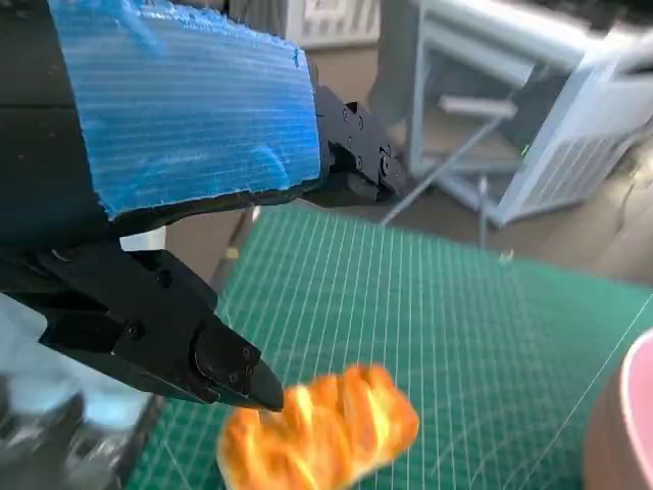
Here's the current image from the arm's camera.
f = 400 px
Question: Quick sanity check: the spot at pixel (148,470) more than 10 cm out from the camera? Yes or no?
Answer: Yes

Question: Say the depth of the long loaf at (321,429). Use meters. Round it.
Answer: About 0.21 m

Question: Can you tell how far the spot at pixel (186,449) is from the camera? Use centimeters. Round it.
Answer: About 23 cm

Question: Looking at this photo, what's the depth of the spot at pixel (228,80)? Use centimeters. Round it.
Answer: About 7 cm

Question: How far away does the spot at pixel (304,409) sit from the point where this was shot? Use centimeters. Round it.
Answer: About 22 cm

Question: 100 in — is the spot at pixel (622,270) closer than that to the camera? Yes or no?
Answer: Yes

